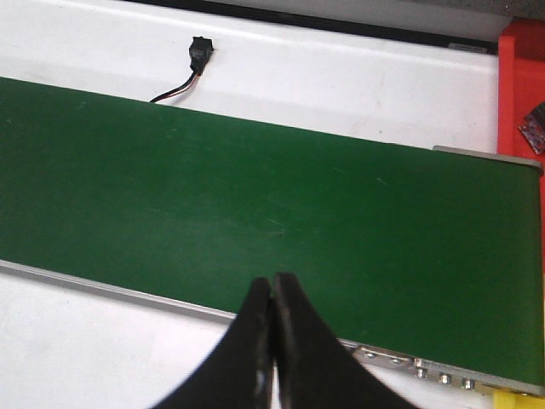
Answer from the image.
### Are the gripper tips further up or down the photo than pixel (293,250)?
Down

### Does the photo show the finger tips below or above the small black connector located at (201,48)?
Below

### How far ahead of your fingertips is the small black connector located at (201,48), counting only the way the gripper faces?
About 14.4 inches

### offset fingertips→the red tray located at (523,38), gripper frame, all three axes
9.4 inches right; 2.7 inches up; 13.3 inches forward

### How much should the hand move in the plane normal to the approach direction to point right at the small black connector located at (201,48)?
3.0 inches left; 2.3 inches up

